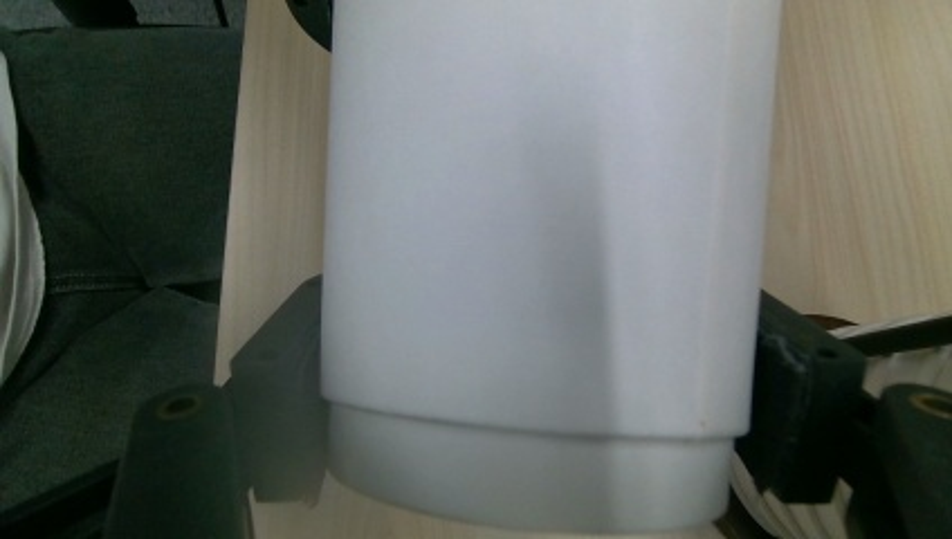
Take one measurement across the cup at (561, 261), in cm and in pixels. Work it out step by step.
Actual size ≈ 6.7 cm
Opposite edges: (323, 251), (761, 270)
Size in pixels = √((761 - 323)² + (270 - 251)²) = 438 px
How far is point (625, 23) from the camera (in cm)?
6.1
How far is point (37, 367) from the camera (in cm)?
27.8
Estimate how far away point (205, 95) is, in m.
0.303
